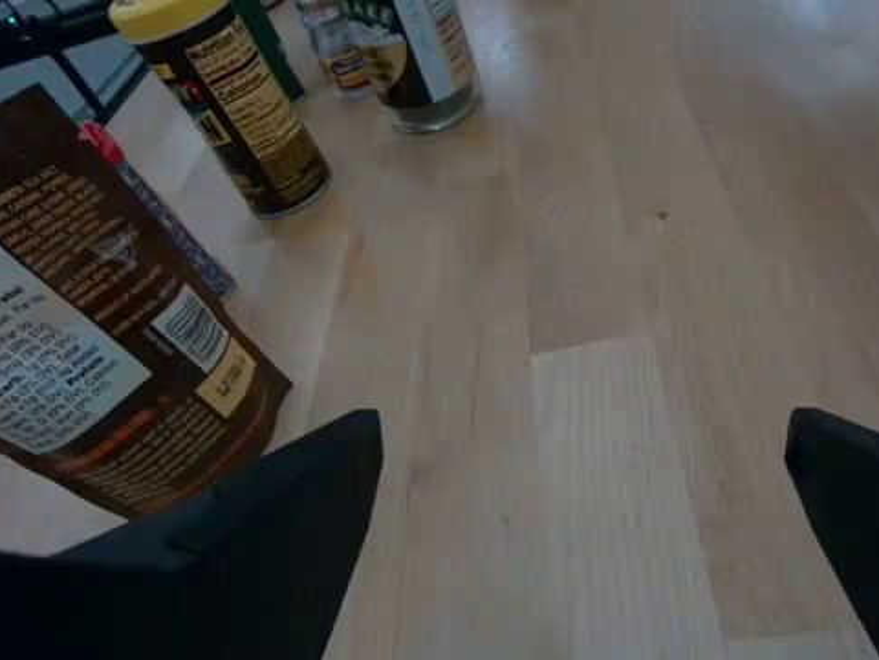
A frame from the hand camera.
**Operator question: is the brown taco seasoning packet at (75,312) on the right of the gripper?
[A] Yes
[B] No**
B

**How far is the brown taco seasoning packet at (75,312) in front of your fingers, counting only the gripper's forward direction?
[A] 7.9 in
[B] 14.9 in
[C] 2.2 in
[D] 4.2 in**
C

